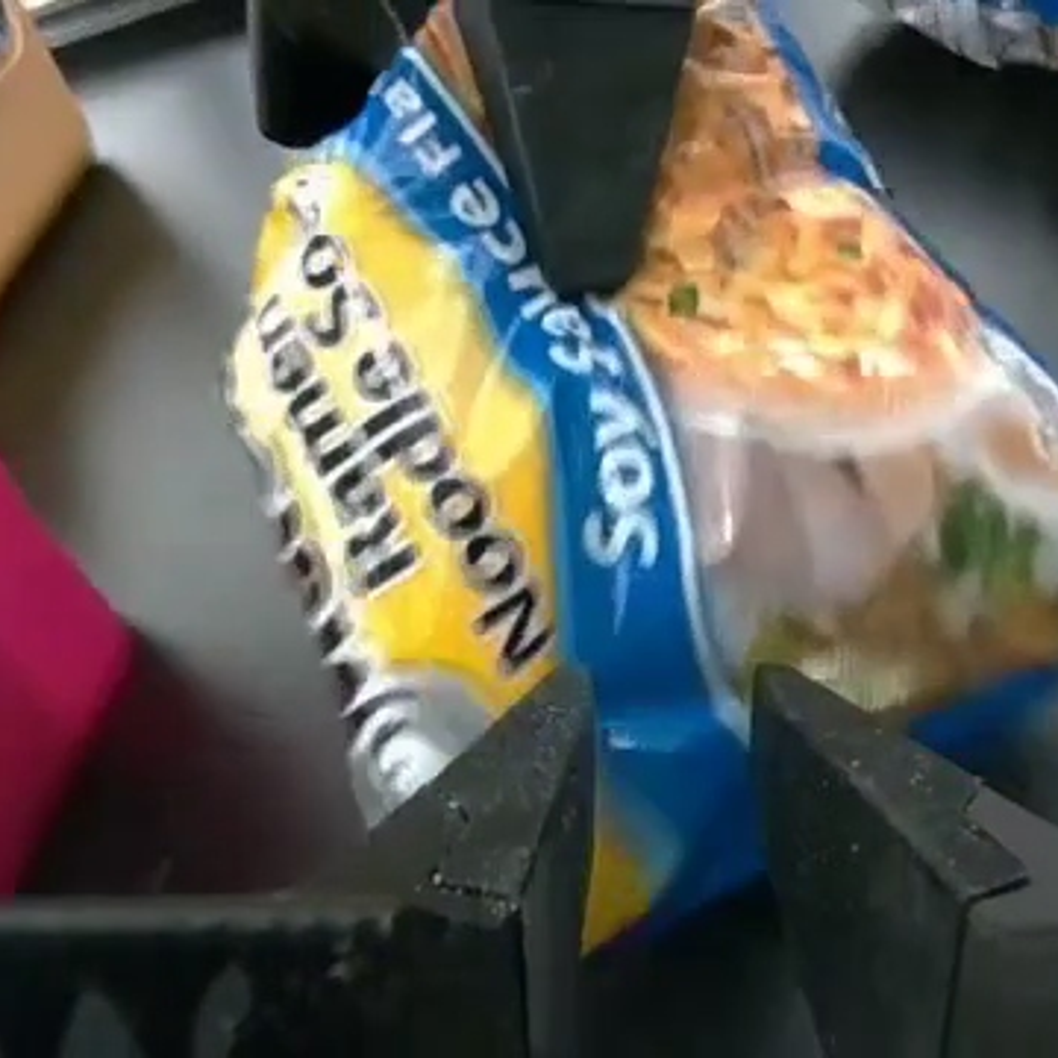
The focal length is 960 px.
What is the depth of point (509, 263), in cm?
11.4
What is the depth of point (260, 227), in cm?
31.5
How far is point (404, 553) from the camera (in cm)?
11.4
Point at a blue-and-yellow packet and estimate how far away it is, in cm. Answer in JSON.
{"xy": [739, 468], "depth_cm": 10.4}
